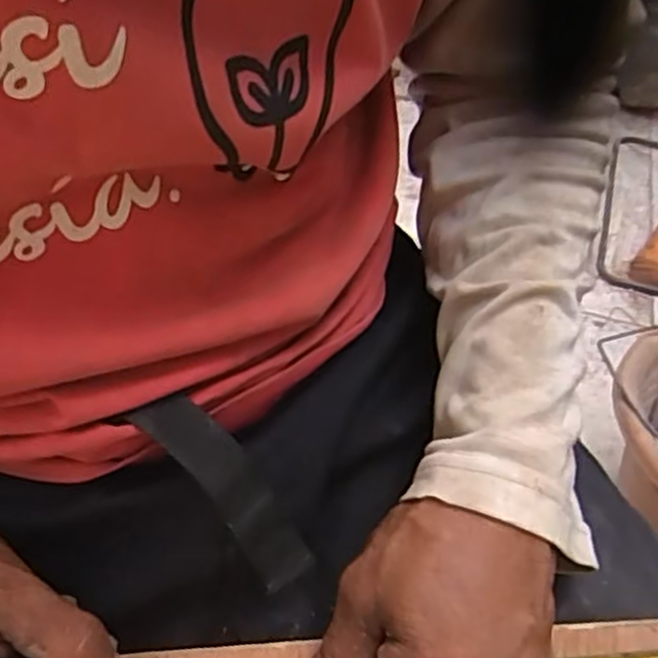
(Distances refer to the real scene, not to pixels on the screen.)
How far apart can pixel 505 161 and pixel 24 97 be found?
21.8cm

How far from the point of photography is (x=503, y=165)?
0.348m

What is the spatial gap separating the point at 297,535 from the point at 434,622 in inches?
3.18

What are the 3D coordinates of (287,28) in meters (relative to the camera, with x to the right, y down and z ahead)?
(-0.014, -0.090, 0.239)

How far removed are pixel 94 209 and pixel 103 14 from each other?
0.232 feet

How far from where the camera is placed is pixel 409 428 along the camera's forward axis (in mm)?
340

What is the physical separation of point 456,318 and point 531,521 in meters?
0.102

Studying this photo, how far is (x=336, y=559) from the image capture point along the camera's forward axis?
12.90 inches

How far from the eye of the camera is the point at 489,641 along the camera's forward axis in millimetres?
238

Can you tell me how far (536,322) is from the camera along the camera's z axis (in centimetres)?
30.8

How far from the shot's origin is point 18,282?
0.246 metres

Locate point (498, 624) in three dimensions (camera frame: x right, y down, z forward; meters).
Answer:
(0.057, 0.102, 0.243)

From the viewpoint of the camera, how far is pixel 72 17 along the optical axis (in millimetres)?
190

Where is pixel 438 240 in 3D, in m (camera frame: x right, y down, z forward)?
(0.050, -0.039, 0.361)

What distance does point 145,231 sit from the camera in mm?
261

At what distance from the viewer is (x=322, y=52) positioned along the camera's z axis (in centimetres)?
25.2
